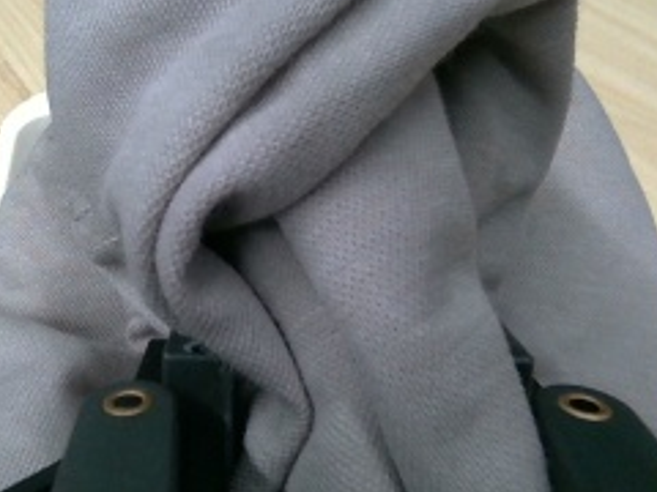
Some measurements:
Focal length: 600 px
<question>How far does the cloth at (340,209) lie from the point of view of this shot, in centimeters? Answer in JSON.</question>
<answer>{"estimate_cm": 6.7}</answer>
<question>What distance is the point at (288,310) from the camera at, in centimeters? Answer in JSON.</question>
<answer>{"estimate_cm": 7.5}</answer>
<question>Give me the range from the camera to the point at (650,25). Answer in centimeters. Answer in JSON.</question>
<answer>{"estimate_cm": 32.2}</answer>
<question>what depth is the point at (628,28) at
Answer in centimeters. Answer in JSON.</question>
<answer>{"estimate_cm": 32.1}</answer>
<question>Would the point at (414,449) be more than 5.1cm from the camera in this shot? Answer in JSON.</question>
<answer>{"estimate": true}</answer>
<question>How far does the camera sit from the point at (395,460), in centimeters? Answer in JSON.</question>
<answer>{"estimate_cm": 7.0}</answer>
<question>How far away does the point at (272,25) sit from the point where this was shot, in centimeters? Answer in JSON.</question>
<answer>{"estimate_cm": 6.2}</answer>
